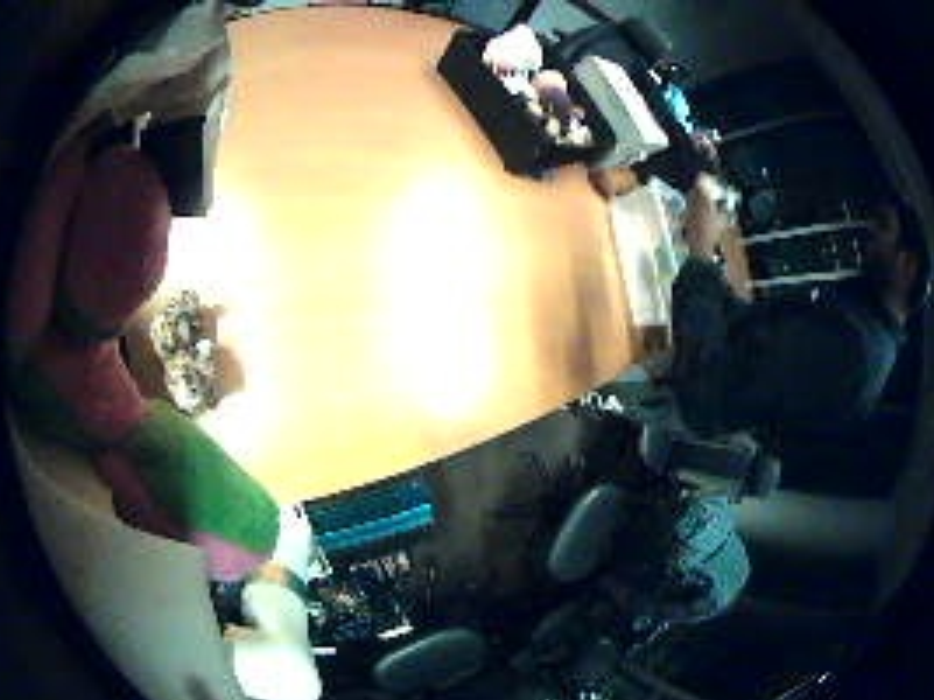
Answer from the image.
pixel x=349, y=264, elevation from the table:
0.0 centimeters
